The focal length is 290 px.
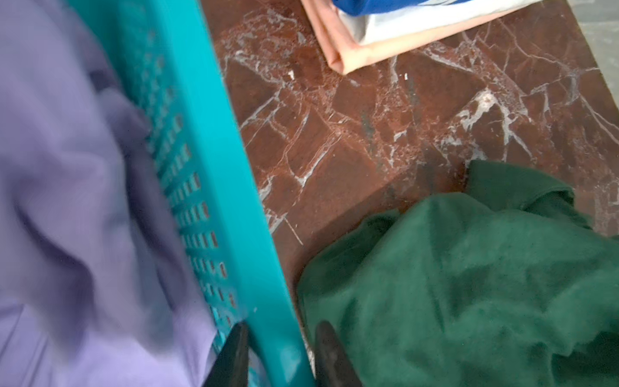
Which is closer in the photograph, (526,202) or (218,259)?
(218,259)

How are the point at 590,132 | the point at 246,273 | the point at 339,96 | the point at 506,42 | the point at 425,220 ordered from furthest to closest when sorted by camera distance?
the point at 590,132
the point at 506,42
the point at 339,96
the point at 425,220
the point at 246,273

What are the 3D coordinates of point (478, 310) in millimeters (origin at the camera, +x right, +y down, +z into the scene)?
(100, 65, 190)

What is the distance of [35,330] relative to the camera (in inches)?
5.52

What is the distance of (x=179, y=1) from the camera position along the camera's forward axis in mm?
82

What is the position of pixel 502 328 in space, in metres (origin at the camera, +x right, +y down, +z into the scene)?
(0.118, 0.077, 0.197)

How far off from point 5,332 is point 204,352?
10.0cm

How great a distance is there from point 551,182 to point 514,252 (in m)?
0.07

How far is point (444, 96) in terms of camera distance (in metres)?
0.27

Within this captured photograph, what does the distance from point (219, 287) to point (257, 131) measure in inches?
4.66

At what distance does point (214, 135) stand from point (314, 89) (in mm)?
151

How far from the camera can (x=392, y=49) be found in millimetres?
225

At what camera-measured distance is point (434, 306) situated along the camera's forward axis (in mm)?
190

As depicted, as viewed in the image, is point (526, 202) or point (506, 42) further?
point (506, 42)

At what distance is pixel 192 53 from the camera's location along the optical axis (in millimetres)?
82

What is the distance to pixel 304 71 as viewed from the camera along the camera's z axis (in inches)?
8.55

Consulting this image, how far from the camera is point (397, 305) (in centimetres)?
17.9

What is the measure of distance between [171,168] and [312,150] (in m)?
0.11

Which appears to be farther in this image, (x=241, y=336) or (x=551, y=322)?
(x=551, y=322)

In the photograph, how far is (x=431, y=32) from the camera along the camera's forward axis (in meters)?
0.24

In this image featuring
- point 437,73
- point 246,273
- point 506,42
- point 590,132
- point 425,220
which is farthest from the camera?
point 590,132

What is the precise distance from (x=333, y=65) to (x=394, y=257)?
0.14 metres

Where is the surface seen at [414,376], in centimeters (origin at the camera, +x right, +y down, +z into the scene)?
(5.7, 9.4, 17.4)
